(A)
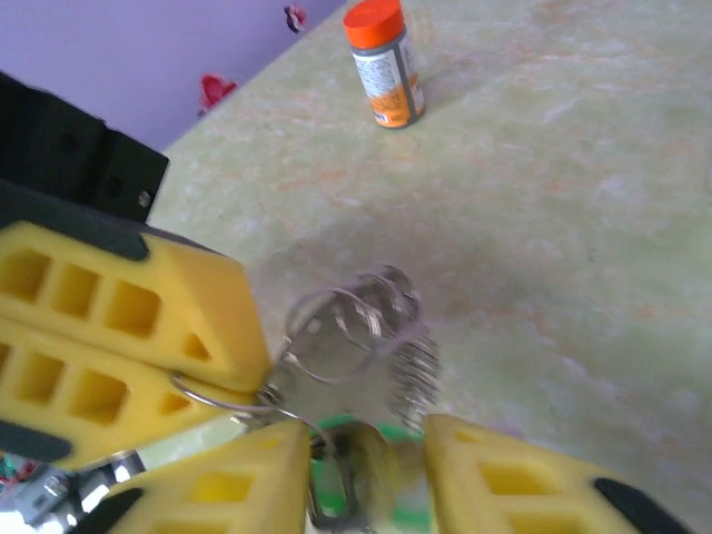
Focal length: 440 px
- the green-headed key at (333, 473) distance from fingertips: 1.2 cm.
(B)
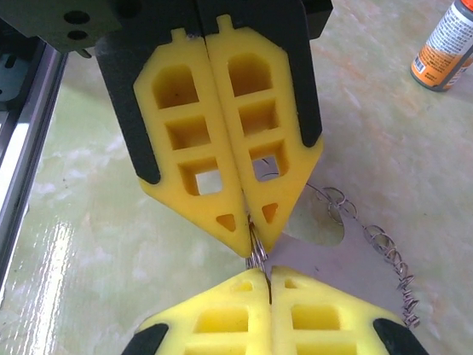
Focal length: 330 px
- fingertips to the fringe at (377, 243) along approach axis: 12.8 cm.
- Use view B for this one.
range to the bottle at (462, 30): 31.9 cm.
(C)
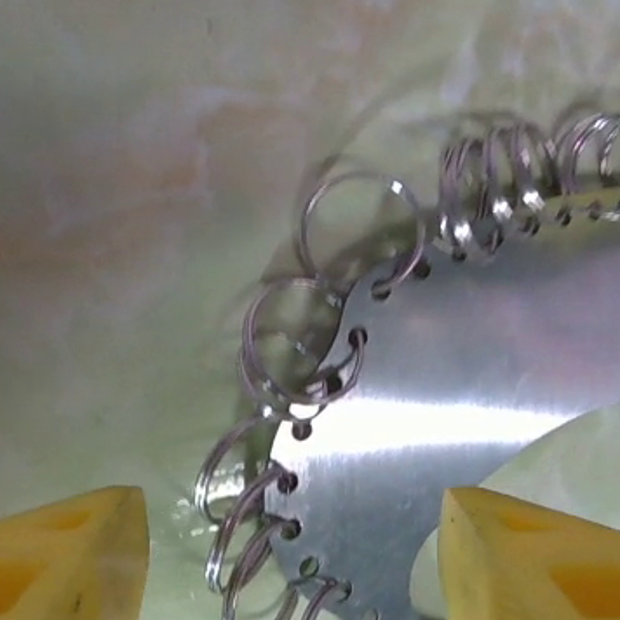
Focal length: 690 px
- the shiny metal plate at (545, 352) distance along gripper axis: 5.8 cm.
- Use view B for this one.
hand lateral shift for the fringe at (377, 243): Right 8.3 cm.
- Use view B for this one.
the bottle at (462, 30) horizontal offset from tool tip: Right 19.1 cm.
